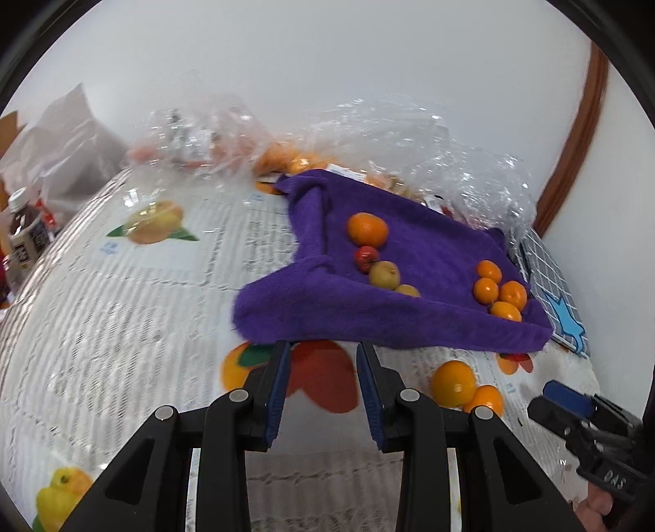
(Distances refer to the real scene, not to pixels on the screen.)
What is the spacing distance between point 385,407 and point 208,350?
0.10m

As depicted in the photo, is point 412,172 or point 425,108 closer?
point 425,108

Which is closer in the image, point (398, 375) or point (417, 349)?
point (398, 375)

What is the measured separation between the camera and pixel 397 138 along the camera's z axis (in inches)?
14.55

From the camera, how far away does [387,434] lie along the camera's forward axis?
0.07 m

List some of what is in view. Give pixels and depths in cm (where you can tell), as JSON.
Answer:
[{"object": "small red fruit", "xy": [365, 257], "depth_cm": 21.4}, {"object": "blue star", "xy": [561, 302]}, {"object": "purple towel", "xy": [430, 253], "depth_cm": 30.2}, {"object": "tablecloth", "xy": [122, 327], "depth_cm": 11.7}, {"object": "bottle", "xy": [24, 233]}]

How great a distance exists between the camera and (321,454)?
10.9 cm

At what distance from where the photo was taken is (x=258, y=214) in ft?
0.82

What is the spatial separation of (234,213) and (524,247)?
1.629 ft

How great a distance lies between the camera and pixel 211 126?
23.2 cm

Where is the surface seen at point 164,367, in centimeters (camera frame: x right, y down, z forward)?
(-8.8, 4.7, 11.4)

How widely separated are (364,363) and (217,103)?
0.32m

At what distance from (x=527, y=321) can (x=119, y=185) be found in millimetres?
564

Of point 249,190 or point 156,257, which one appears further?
point 249,190

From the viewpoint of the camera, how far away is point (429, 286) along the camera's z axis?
9.74 inches

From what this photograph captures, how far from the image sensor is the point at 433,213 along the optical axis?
340mm

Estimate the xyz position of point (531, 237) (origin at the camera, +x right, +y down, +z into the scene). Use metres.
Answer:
(0.466, -0.103, 0.415)

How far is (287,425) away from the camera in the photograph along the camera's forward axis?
116mm
